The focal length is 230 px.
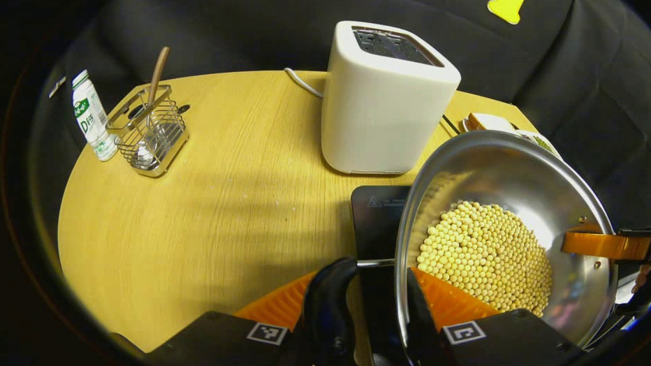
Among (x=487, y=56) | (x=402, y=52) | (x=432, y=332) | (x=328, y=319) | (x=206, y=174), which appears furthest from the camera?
(x=487, y=56)

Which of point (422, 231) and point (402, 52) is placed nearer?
point (422, 231)

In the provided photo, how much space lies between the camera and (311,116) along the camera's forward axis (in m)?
0.362

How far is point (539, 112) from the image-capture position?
0.562 metres

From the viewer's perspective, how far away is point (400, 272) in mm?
102

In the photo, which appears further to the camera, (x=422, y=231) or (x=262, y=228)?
(x=262, y=228)

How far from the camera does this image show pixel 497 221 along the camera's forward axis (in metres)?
0.183

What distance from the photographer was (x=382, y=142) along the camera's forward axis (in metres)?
0.230

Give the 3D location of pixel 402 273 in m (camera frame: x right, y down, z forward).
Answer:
(0.037, 0.053, 0.102)

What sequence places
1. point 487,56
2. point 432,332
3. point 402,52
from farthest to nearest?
point 487,56, point 402,52, point 432,332

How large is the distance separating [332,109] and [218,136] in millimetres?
203

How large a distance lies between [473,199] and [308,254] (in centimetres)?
18.4

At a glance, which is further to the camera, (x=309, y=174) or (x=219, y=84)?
(x=219, y=84)

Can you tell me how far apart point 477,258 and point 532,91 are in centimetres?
92.3

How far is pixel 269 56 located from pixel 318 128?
367 millimetres

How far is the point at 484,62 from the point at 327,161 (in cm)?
67.5

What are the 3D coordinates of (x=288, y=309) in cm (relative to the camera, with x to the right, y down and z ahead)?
(-2.1, 6.9, 9.3)

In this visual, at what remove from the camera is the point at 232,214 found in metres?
0.245

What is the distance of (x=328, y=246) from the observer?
23.0 centimetres

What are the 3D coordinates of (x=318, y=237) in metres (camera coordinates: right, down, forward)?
(-0.010, 0.066, 0.236)

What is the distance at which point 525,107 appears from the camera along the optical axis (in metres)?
0.608

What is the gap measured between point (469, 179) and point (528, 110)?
870 mm

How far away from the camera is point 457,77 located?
0.529 ft
